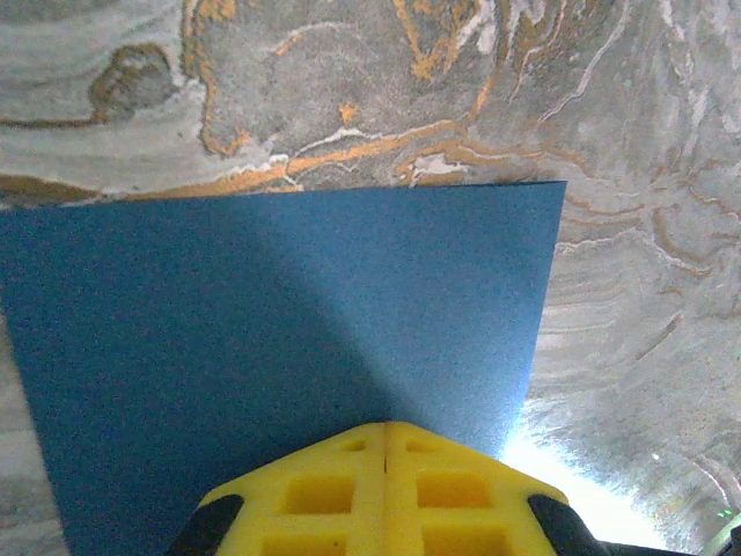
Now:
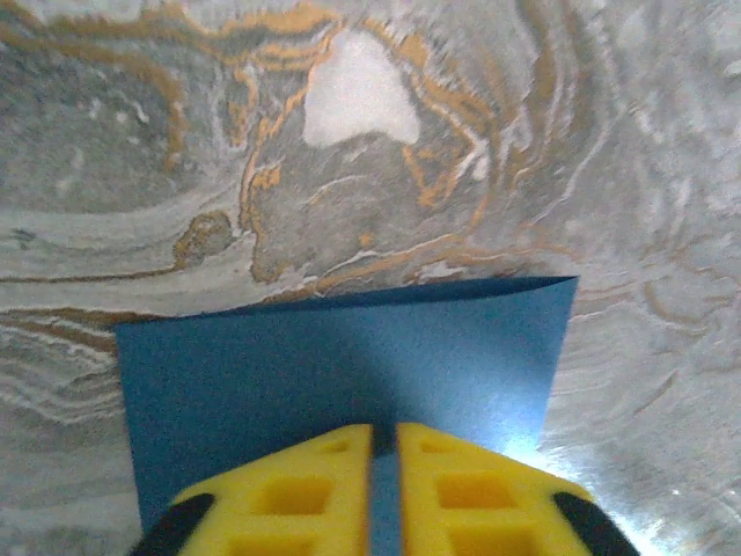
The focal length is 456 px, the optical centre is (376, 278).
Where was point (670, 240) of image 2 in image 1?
[683, 162]
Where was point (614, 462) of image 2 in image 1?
[613, 412]
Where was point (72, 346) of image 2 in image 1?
out of view
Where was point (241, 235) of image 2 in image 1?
[185, 85]
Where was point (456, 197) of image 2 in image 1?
[458, 72]
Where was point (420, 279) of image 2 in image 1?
[414, 175]
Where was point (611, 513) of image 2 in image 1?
[608, 467]
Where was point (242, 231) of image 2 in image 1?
[186, 78]
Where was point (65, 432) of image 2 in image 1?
out of view
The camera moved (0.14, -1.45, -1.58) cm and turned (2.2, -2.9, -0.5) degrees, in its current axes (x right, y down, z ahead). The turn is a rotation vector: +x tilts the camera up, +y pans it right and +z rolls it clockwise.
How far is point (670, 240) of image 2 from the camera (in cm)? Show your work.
In image 1: (683, 162)
Lens distortion: small
With the camera's turn undone = (683, 162) rotated by (-2.2, 2.9, 0.5) degrees = (716, 179)
Disparity in y = 179 - 240 = -61 px
Pixels from centre = 179 - 278 = -99 px
Depth = (focal length · move down - pixels from centre · move ahead) / disparity = (456 · (-1.45) - (-99) · (-1.58)) / (-61) = (-661.2 - 156.42) / (-61) = -817.62 / (-61) = 13.4 cm
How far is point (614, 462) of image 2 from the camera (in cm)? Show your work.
In image 1: (613, 412)
Lens distortion: small
With the camera's turn undone = (613, 412) rotated by (-2.2, 2.9, 0.5) degrees = (645, 438)
Disparity in x = 645 - 614 = 31 px
Pixels from centre = 645 - 376 = 269 px
Depth = (focal length · move right - pixels from centre · move ahead) / disparity = (456 · 0.14 - 269 · (-1.58)) / 31 = (63.84 - (-425.02)) / 31 = 488.86 / 31 = 15.8 cm
